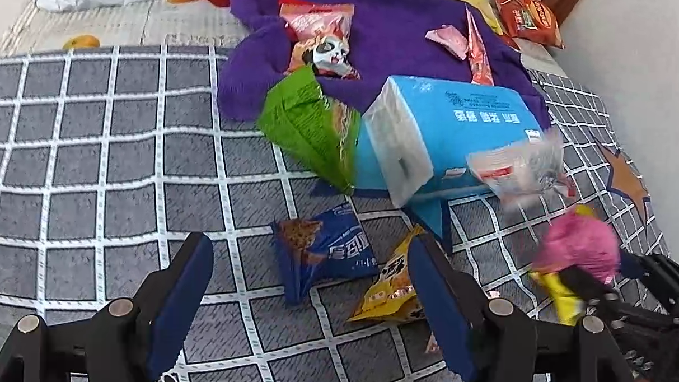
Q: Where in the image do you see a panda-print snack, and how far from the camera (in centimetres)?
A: (328, 52), 26.9cm
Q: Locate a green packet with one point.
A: (311, 125)
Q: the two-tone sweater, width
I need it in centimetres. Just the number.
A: No two-tone sweater in view.
